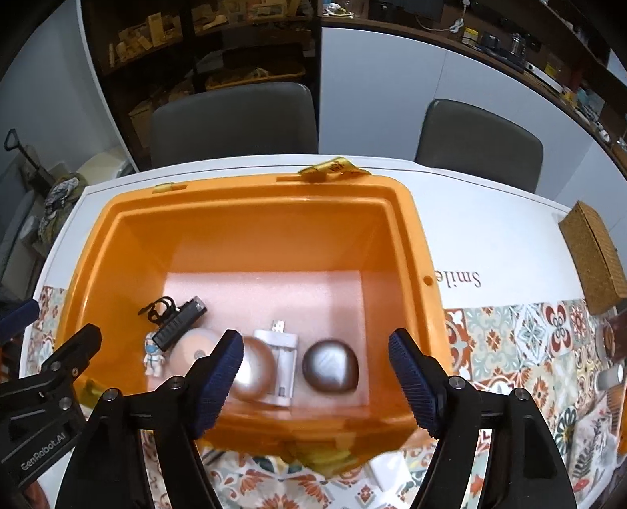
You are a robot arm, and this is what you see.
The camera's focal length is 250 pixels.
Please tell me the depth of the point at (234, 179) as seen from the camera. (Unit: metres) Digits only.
0.192

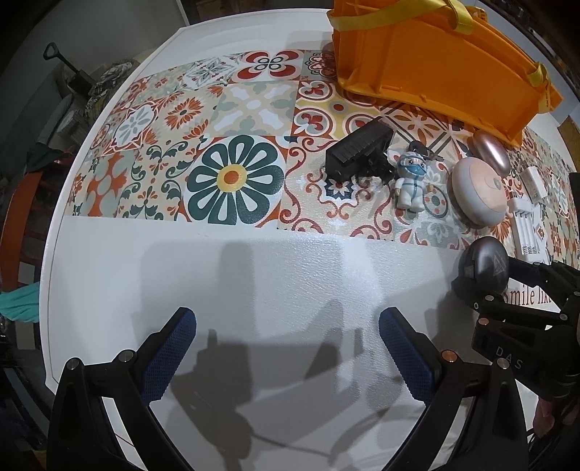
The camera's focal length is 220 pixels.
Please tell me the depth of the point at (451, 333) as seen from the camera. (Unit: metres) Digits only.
0.140

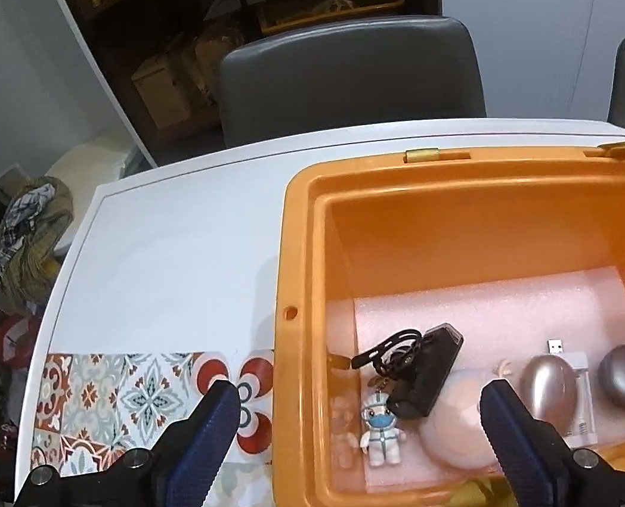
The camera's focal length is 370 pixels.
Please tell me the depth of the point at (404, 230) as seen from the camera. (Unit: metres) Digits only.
0.234

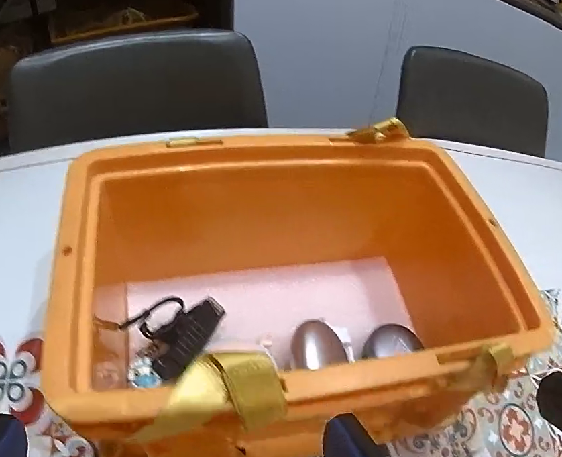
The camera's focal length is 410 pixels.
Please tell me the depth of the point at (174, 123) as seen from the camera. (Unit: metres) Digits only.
0.587

